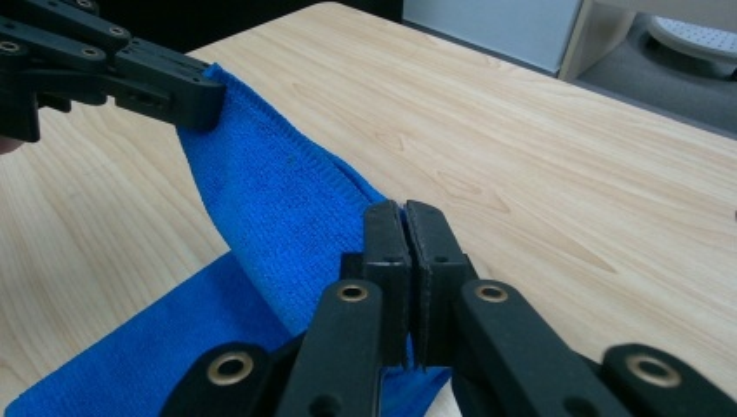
Q1. What's the camera depth reading for pixel (421, 21)?
(A) 1670 millimeters (B) 3444 millimeters
A1. (A)

Q2. what is distance between pixel (200, 162) and pixel (711, 40)
(A) 4099 millimeters (B) 1912 millimeters
A2. (B)

Q3. Estimate the distance between the camera and pixel (598, 72).
(A) 5084 millimeters (B) 2750 millimeters (C) 1488 millimeters
A3. (C)

Q4. What's the depth to pixel (108, 249)?
(A) 834 millimeters (B) 380 millimeters (C) 563 millimeters (D) 256 millimeters
A4. (D)

